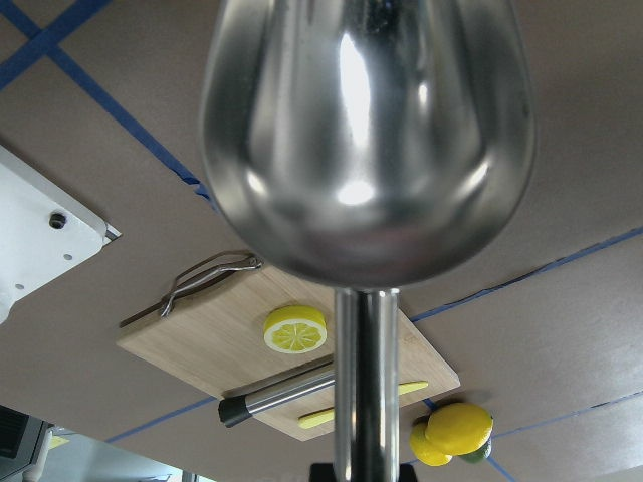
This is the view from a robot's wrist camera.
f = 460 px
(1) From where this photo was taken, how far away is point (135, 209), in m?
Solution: 0.354 m
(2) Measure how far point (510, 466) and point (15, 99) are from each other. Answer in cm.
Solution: 94.9 cm
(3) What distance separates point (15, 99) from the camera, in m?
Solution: 0.285 m
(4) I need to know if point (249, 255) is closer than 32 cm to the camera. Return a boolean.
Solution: false
